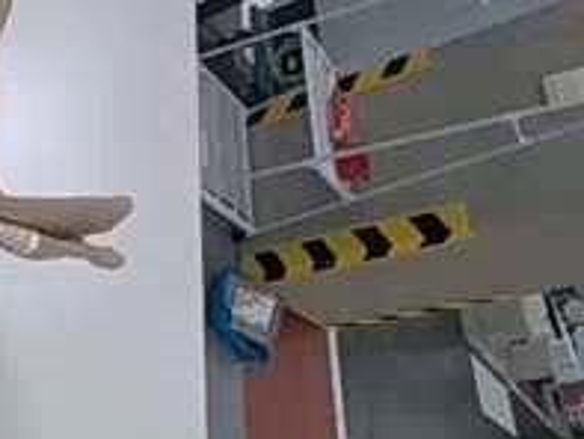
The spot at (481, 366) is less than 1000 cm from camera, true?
yes
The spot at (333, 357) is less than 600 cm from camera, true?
yes
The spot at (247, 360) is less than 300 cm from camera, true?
yes
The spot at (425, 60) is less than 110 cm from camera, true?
no
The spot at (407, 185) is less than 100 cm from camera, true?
no
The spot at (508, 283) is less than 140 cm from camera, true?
no
